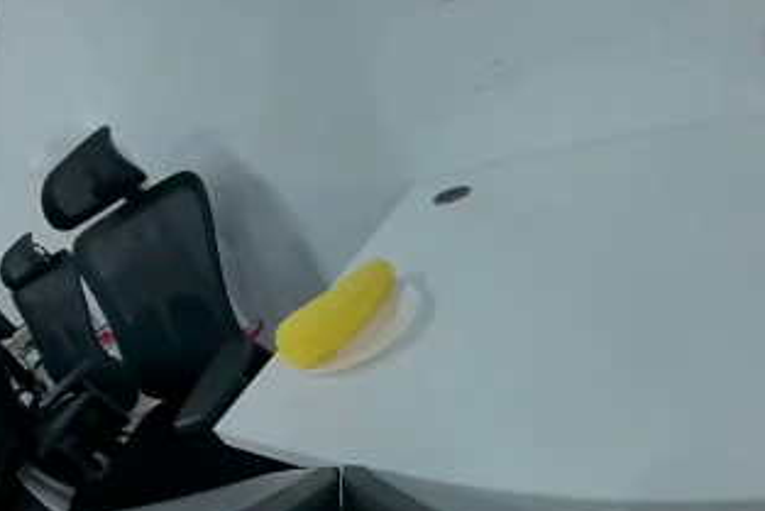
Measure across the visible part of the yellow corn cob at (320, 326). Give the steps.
Physical size ≈ 14.9 cm
Edge pixels: (281, 355), (395, 274)
Size in pixels = √((395 - 281)² + (355 - 274)²) = 140 px
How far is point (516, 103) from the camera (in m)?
0.589
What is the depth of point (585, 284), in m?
0.289
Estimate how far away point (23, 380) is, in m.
1.573
